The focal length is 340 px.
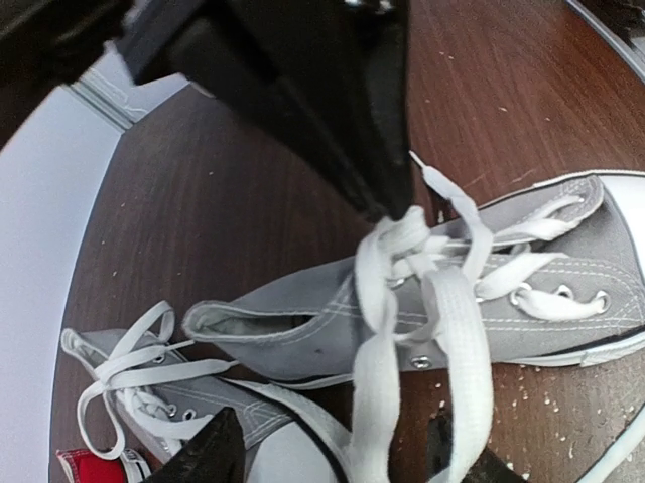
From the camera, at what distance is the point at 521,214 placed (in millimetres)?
137

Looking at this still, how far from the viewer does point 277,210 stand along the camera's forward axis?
253 mm

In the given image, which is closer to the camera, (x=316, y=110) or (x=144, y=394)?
(x=316, y=110)

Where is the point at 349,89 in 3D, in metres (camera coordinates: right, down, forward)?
(0.004, -0.035, 0.067)

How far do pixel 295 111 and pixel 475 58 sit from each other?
0.757 ft

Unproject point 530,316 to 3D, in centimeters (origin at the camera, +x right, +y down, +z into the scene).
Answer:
(7.1, 2.3, 10.5)

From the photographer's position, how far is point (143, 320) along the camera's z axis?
0.643 feet

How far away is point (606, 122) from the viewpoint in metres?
0.158

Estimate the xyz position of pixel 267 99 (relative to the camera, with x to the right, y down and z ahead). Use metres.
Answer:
(-0.015, -0.037, 0.074)

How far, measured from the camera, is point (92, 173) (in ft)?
1.656

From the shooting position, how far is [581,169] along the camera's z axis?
0.158 metres

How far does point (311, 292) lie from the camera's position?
0.164 m

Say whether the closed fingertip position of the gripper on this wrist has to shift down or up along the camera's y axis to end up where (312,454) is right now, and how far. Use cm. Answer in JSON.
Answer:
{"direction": "down", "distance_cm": 3.6}

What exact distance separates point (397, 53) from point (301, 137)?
4.2cm

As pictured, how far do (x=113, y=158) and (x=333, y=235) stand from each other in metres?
0.527

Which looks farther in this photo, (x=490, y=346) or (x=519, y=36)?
(x=519, y=36)

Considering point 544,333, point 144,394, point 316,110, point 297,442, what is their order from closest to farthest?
point 316,110 < point 544,333 < point 297,442 < point 144,394

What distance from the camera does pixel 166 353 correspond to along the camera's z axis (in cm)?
18.0

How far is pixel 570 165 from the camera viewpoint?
16.2 centimetres

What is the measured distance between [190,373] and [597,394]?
214 mm

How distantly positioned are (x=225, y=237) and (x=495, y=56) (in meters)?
0.267

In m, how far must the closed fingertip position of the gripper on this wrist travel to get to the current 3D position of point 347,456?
0.052

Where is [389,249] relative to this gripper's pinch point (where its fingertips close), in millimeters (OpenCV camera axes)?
(20, -54, 29)

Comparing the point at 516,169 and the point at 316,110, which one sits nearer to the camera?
the point at 316,110

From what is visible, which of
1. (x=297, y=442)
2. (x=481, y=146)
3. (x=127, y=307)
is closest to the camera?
(x=297, y=442)

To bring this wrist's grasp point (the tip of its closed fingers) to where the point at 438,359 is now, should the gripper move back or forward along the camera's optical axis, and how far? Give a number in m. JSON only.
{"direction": "forward", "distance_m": 0.029}

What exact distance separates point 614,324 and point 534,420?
0.061m
